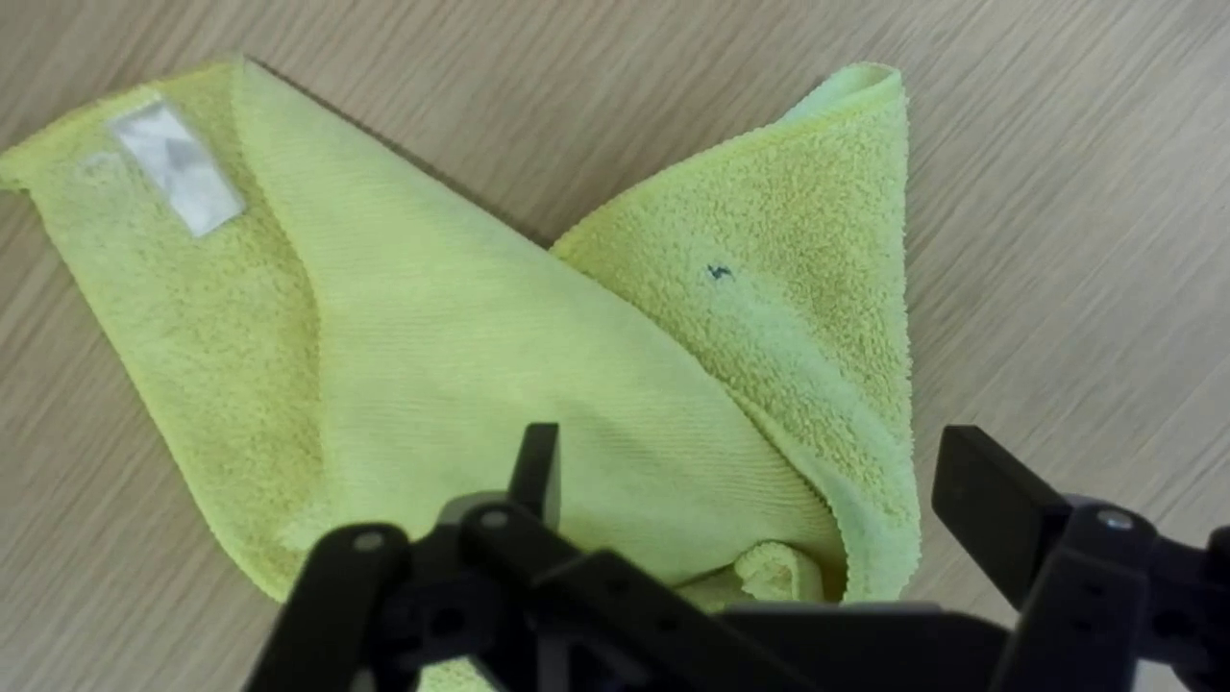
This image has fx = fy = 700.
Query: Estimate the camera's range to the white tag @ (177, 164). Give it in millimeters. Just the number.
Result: 201
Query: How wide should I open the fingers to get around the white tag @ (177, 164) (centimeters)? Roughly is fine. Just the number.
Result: 2
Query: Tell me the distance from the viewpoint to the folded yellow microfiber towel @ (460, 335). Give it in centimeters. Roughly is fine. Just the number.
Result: 19
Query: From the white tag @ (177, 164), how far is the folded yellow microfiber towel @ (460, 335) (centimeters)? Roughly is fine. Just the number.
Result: 10
